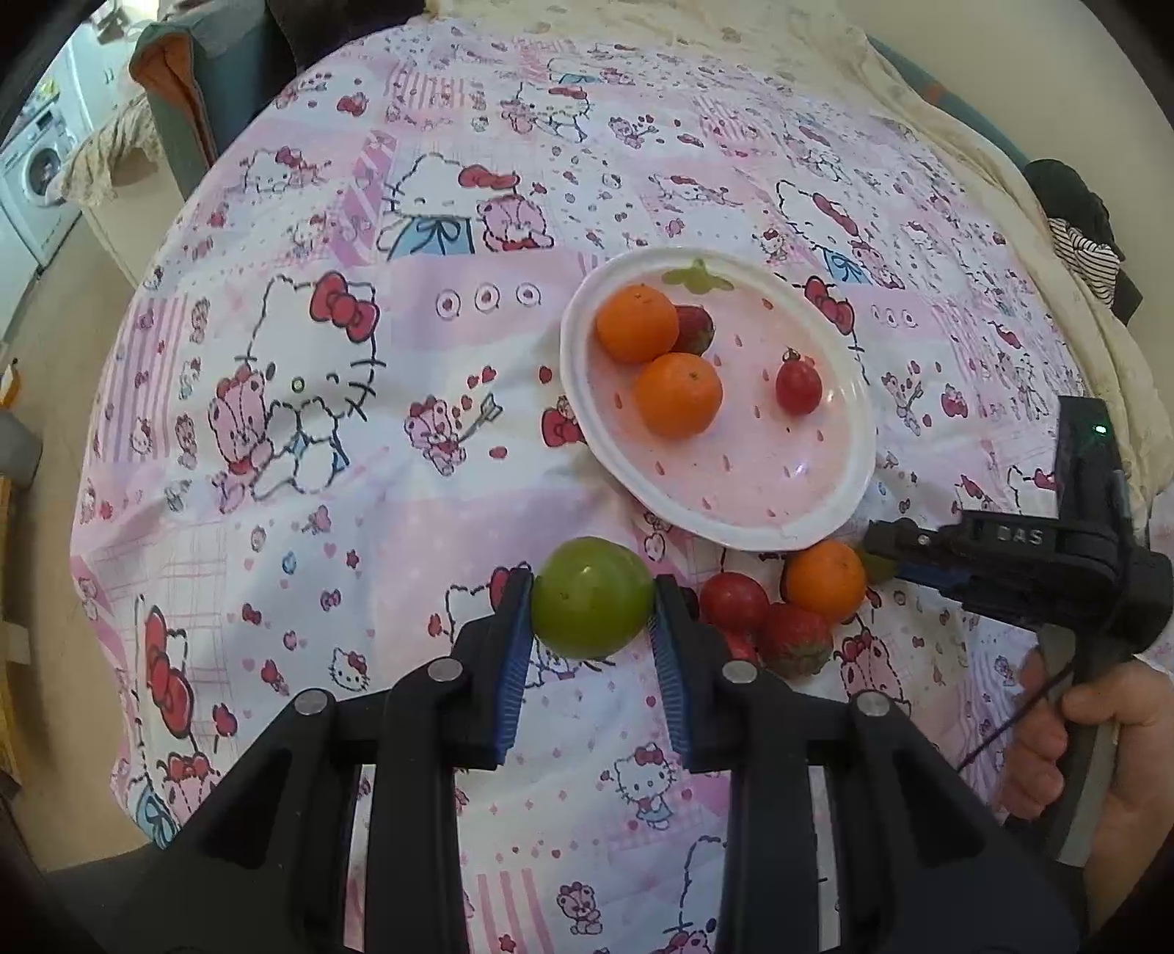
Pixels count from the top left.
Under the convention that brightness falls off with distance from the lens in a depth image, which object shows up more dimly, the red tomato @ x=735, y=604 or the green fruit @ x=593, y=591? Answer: the red tomato
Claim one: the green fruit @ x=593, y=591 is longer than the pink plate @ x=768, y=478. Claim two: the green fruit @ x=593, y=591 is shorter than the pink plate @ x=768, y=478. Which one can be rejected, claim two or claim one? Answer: claim one
